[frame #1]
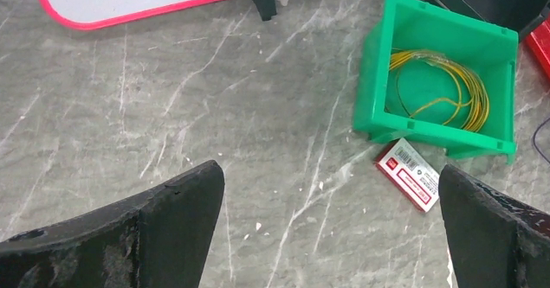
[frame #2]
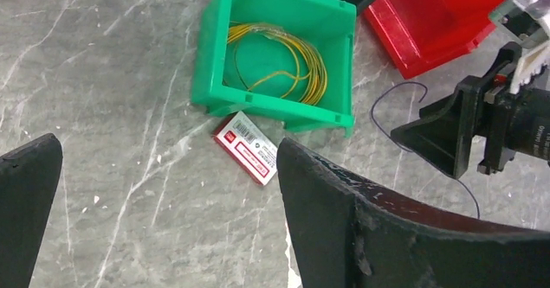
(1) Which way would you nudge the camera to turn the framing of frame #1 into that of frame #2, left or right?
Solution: right
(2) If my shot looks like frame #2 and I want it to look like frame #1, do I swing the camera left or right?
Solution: left
